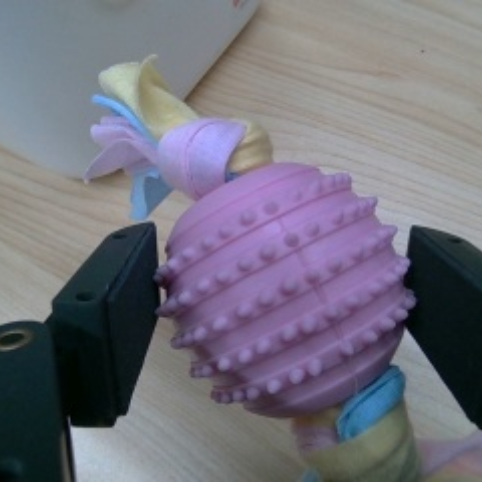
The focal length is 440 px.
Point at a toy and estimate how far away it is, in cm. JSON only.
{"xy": [286, 306], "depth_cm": 8.0}
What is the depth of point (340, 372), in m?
0.08
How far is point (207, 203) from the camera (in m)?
0.09
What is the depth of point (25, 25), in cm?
12.9
